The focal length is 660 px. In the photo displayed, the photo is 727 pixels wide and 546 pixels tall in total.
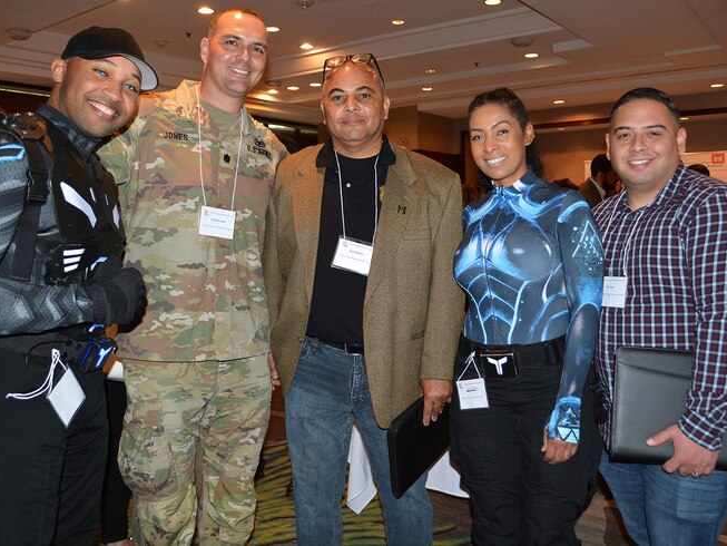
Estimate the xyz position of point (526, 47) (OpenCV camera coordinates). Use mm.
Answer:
(2242, -3115, 9135)

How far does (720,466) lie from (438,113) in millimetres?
12841

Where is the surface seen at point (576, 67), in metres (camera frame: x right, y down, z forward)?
(3.32, -3.21, 10.37)

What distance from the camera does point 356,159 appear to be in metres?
2.33

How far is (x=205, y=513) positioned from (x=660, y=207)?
183cm

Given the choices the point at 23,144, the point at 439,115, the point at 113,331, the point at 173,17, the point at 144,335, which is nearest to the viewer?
the point at 23,144

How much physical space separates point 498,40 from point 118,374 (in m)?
7.72

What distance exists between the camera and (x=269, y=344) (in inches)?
94.0

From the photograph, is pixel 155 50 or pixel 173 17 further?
pixel 155 50

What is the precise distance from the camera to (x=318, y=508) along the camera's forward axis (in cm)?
228

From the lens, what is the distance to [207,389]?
2214 mm

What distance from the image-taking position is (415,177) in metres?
2.30

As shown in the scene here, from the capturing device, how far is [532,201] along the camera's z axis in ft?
6.80

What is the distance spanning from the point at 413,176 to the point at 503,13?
6.91m

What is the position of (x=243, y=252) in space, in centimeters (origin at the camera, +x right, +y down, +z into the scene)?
(-43, -7, 231)

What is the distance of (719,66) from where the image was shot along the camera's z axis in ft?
34.3

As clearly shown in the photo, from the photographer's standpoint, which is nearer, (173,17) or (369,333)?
(369,333)

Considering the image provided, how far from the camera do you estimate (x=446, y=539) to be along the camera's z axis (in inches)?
127

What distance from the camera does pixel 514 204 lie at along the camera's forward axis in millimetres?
2093

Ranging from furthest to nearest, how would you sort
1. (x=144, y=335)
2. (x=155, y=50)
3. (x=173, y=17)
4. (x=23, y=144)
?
(x=155, y=50) > (x=173, y=17) > (x=144, y=335) > (x=23, y=144)

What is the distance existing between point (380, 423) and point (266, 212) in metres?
0.86

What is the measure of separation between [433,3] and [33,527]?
293 inches

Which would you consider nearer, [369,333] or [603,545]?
[369,333]
